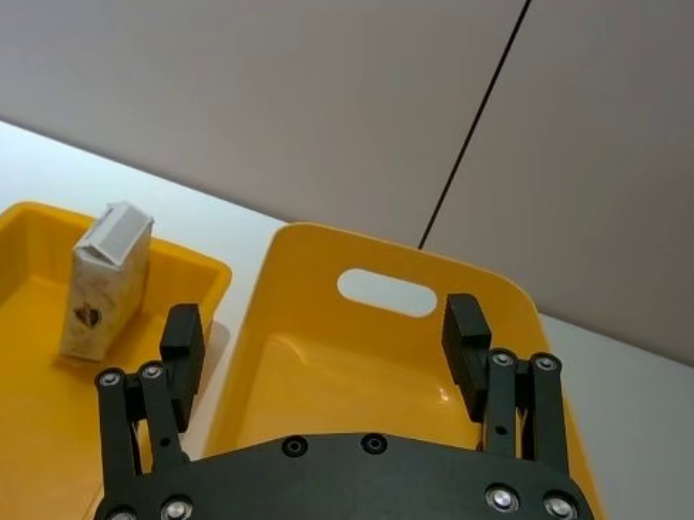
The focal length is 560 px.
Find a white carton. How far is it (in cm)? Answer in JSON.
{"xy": [110, 254], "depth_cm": 36.0}
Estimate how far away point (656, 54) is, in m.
0.467
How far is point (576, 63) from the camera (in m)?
0.486
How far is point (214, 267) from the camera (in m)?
0.433
